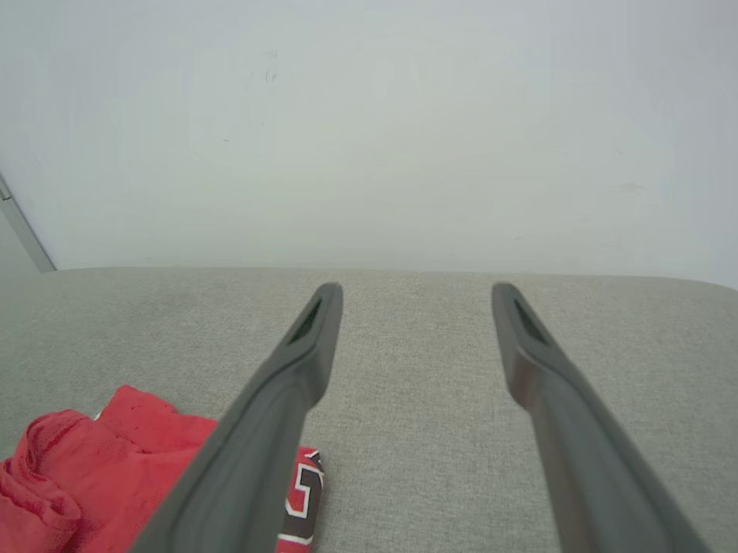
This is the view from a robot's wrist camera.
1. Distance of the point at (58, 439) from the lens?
Roughly 27.5 cm.
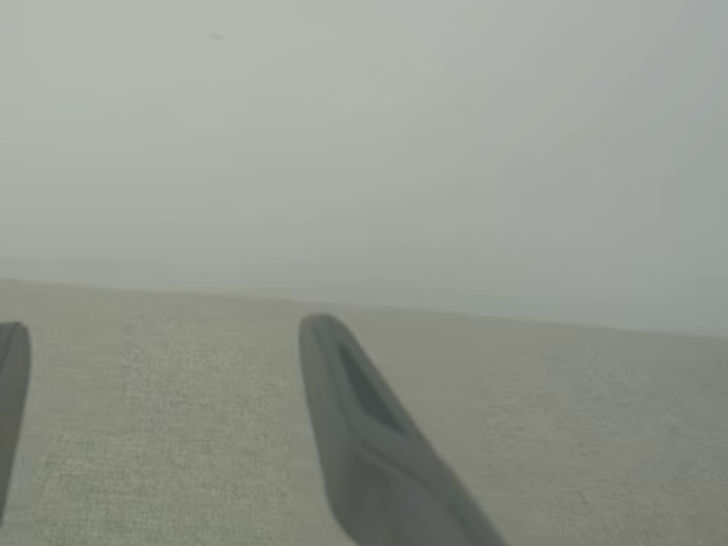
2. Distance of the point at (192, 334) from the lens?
Roughly 43.2 cm.
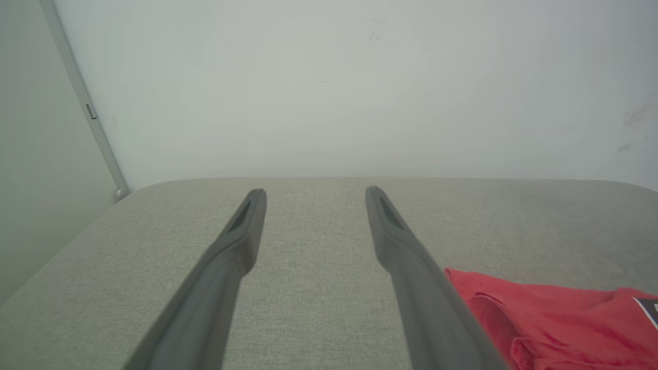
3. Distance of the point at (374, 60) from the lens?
Roughly 56.3 cm.
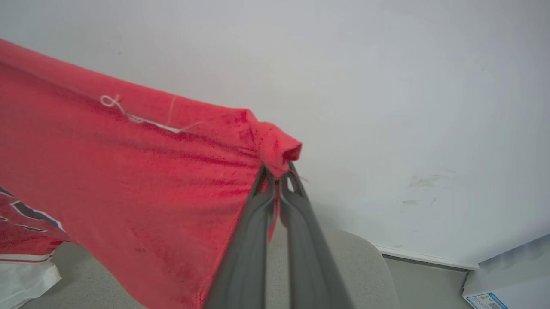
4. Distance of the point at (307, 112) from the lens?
Roughly 43.6 cm.
